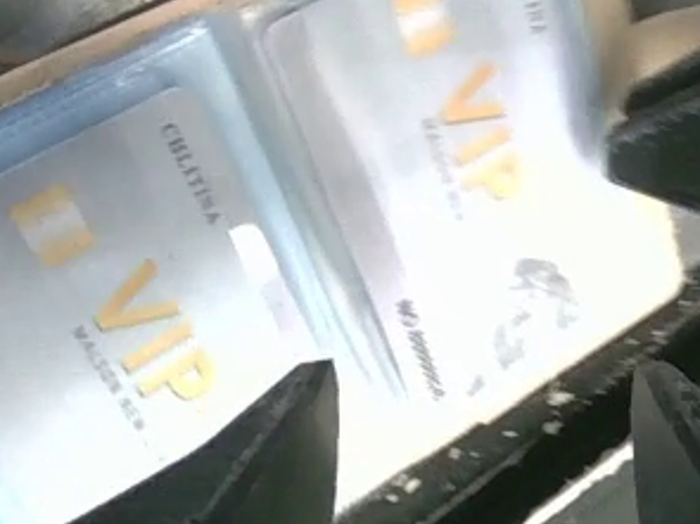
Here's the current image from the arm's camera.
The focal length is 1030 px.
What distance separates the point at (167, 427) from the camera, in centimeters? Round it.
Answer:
Its depth is about 18cm.
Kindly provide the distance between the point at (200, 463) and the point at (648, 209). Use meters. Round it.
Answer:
Roughly 0.13m.
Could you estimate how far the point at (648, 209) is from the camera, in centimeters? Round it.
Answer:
Roughly 21cm.
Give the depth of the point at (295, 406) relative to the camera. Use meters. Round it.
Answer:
The camera is 0.13m from the point at (295, 406).
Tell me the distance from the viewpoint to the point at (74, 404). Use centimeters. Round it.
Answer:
Approximately 17cm.
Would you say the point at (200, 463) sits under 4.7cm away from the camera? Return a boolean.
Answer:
False
